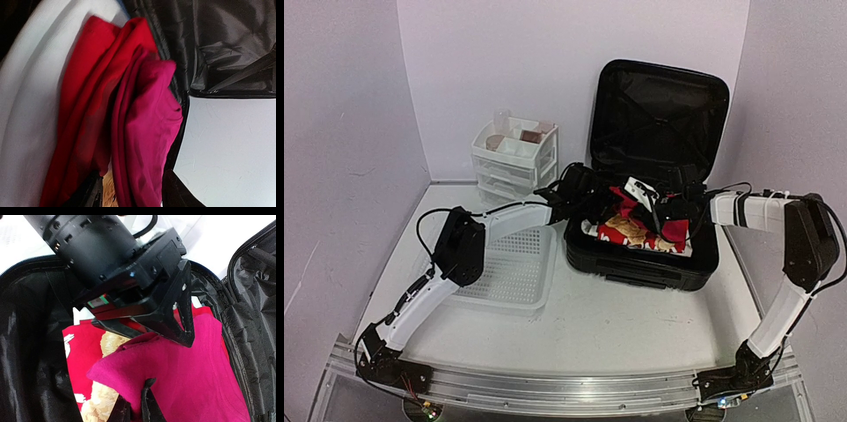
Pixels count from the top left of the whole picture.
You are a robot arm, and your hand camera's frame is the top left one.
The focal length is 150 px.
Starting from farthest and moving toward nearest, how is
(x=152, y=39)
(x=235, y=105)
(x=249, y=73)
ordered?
1. (x=235, y=105)
2. (x=249, y=73)
3. (x=152, y=39)

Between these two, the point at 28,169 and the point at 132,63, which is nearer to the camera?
the point at 28,169

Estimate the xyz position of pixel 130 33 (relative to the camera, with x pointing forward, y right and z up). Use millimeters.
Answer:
(86, -2, 42)

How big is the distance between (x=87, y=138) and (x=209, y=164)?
0.51m

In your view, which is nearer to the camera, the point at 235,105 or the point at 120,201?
the point at 120,201

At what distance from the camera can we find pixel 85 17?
0.07 metres

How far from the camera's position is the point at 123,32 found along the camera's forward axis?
0.275 ft

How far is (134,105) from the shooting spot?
8.3 cm

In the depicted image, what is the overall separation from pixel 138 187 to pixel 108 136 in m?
0.04

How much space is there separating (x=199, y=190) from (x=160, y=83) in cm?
52.8

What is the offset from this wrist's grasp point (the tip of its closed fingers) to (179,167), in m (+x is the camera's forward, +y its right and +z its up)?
(0.382, 0.162, -0.184)

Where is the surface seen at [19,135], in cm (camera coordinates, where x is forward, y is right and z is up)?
(5.3, -5.3, -1.6)

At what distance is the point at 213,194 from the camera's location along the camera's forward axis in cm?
40.9

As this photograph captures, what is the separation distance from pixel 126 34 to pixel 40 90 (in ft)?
0.20

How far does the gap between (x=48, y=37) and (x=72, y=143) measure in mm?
56

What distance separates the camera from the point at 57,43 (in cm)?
6.3

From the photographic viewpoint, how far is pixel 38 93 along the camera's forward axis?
2.38 inches

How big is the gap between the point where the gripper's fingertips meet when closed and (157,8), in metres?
0.16

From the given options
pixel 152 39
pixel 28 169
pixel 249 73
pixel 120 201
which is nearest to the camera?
pixel 28 169

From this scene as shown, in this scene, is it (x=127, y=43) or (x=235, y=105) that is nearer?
(x=127, y=43)

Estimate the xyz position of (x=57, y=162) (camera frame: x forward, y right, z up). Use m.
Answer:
(0.066, -0.041, -0.033)

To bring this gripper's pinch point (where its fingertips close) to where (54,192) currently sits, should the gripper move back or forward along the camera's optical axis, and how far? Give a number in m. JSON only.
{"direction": "back", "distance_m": 0.032}

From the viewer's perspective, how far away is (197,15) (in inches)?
9.06

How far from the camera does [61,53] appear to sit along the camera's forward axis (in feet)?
0.22

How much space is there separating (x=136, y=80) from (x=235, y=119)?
488 millimetres

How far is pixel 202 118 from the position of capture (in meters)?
0.47

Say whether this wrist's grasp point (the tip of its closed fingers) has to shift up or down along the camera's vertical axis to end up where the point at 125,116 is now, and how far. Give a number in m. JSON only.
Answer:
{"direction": "up", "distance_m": 0.044}
